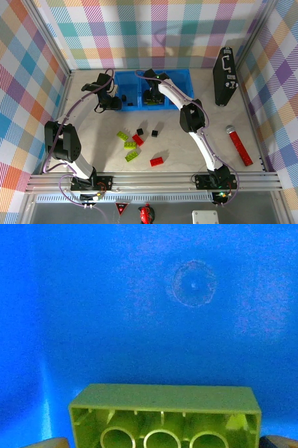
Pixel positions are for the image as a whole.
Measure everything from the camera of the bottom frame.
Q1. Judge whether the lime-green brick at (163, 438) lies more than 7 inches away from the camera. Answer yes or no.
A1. no

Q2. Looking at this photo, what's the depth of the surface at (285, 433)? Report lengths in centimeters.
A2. 10.0 centimeters

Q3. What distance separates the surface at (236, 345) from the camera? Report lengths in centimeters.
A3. 9.8 centimeters

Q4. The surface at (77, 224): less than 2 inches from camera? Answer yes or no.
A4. no

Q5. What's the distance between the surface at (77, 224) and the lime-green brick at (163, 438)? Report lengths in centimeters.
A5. 8.6 centimeters

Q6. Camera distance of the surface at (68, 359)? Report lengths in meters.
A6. 0.112 meters

